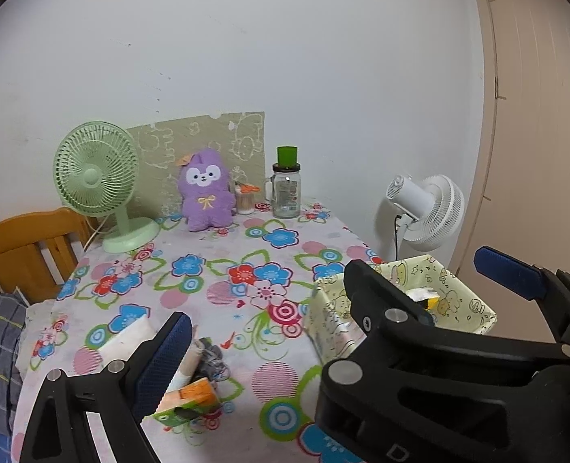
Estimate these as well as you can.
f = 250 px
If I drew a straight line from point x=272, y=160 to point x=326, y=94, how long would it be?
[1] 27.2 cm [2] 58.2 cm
1
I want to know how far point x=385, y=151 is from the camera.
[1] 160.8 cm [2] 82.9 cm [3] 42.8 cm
2
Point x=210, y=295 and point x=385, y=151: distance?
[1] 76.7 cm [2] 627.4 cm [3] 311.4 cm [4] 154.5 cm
1
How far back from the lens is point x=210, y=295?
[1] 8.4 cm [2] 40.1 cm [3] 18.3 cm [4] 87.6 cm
2
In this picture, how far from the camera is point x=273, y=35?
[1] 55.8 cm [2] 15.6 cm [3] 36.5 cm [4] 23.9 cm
1
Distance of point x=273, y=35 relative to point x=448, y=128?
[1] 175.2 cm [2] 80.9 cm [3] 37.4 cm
2
